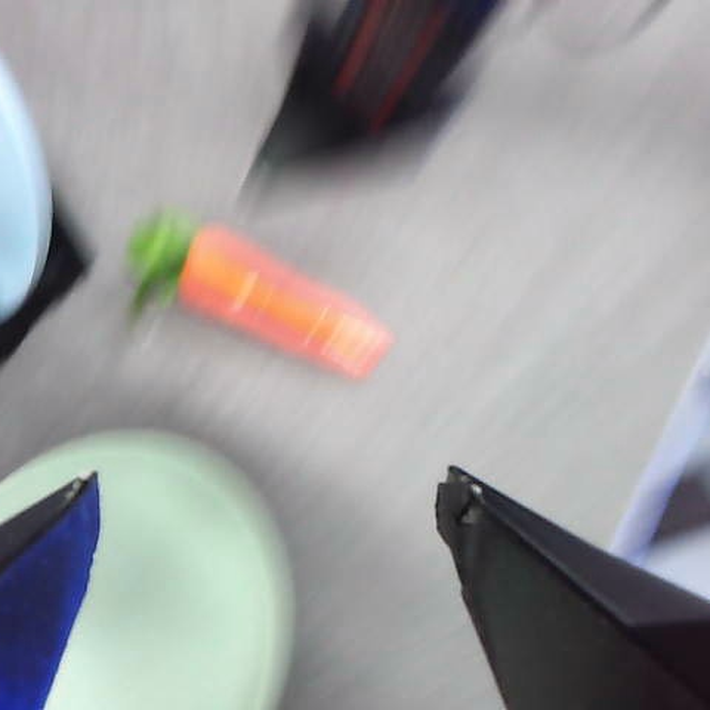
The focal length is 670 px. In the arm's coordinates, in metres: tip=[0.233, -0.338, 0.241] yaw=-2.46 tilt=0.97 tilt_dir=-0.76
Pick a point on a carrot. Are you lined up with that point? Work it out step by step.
Carrot: at (275, 303)
Spot straight below the gripper: (366, 680)
Gap right in the picture ≈ -0.035 m
Gap up in the picture ≈ 0.206 m
Picture right, in the arm's axes = (cos(yaw), sin(yaw)) = (cos(-2.46), sin(-2.46)) = (-0.777, -0.630)
Picture up, in the arm's axes = (-sin(yaw), cos(yaw)) = (0.630, -0.777)
Move = gap right · picture right + gap up · picture up = -0.035 · (-0.777, -0.630) + 0.206 · (0.630, -0.777) = (0.157, -0.138) m
Goal = tip + move = (0.233, -0.338) + (0.157, -0.138) = (0.390, -0.476) m
Length of the move = √(0.157² + (-0.138)²) = 0.209 m
Lined up (within 0.02 m)? 0.209 ≥ 0.02, so no
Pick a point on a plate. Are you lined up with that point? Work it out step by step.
Plate: at (159, 579)
Spot straight below the gripper: (366, 680)
Gap right in the picture ≈ -0.106 m
Gap up in the picture ≈ 0.051 m
Picture right, in the arm's axes = (cos(yaw), sin(yaw)) = (cos(-2.46), sin(-2.46)) = (-0.777, -0.630)
Picture up, in the arm's axes = (-sin(yaw), cos(yaw)) = (0.630, -0.777)
Move = gap right · picture right + gap up · picture up = -0.106 · (-0.777, -0.630) + 0.051 · (0.630, -0.777) = (0.114, 0.027) m
Goal = tip + move = (0.233, -0.338) + (0.114, 0.027) = (0.347, -0.311) m
Length of the move = √(0.114² + 0.027²) = 0.117 m
Lined up (within 0.02 m)? 0.117 ≥ 0.02, so no
